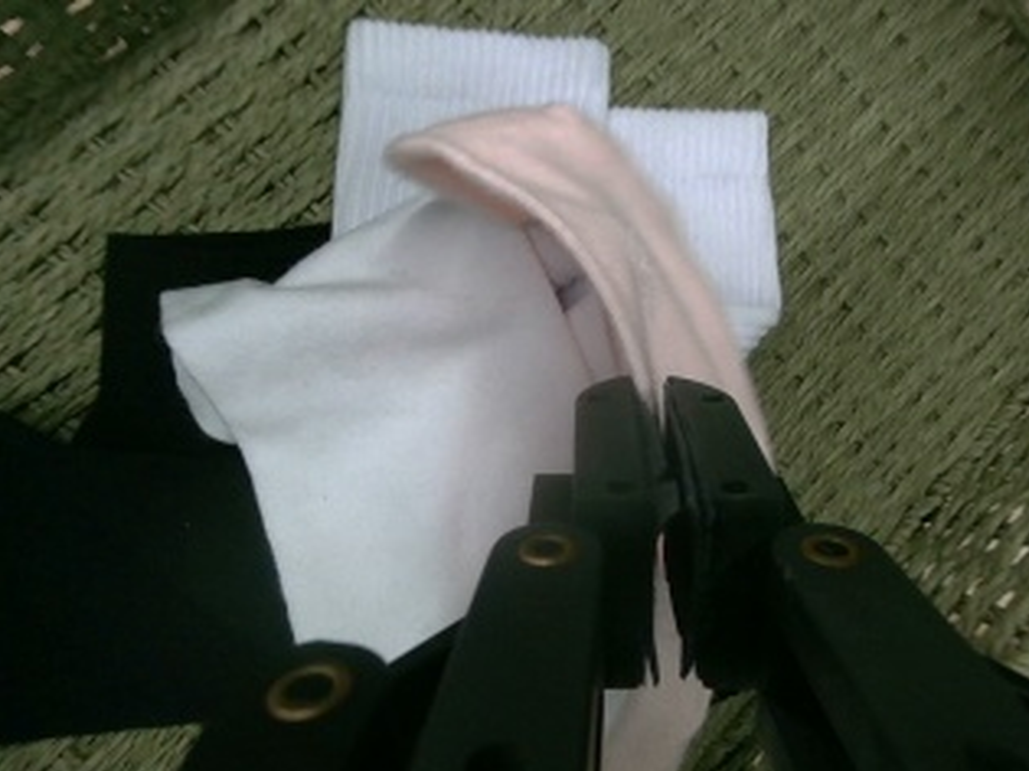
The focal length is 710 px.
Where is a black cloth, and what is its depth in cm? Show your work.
Location: (89, 612)
Opposite edges: (107, 292), (107, 730)
Apparent size = 730 - 292 = 438 px
Real size: about 10.3 cm
Distance = focal length * real size / apparent size = 710 * 10.3 / 438 = 16.7 cm
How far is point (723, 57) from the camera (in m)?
0.214
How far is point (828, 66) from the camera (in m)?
0.220
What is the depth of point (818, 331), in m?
0.213
